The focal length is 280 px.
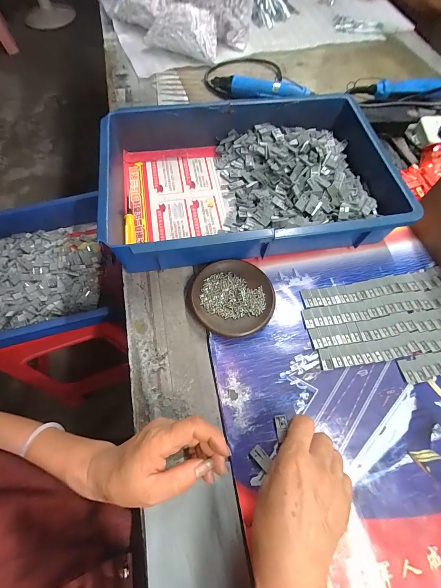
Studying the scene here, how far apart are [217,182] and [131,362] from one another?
1.085 feet

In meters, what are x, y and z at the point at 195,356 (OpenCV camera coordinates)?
(-0.033, 0.081, 0.359)

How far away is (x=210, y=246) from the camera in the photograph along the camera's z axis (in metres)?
0.350

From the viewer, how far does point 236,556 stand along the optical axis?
0.890 feet

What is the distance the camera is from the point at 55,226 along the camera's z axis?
62.7 cm

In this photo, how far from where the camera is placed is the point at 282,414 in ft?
1.083

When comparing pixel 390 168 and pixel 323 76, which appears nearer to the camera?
pixel 390 168

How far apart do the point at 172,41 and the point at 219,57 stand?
11.5cm

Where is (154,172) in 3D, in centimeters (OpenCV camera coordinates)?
(-11.5, -21.3, 48.9)

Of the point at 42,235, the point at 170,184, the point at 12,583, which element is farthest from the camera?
the point at 42,235

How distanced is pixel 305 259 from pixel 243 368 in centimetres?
19.2

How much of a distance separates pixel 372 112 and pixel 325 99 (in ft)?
0.369

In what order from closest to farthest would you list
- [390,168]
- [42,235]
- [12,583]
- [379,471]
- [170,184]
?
[12,583] < [379,471] < [390,168] < [170,184] < [42,235]

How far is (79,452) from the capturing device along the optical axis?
286mm

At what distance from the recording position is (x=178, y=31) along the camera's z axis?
1.985 feet

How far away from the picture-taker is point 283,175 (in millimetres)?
466

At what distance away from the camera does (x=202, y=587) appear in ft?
0.861

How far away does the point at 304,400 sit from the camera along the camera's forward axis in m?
0.341

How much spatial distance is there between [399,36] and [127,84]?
0.733 meters

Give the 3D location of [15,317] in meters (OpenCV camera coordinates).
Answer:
(-0.383, 0.044, 0.521)

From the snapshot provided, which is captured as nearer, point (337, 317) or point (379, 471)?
point (379, 471)

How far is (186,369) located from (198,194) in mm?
289

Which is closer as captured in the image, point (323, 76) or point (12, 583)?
point (12, 583)
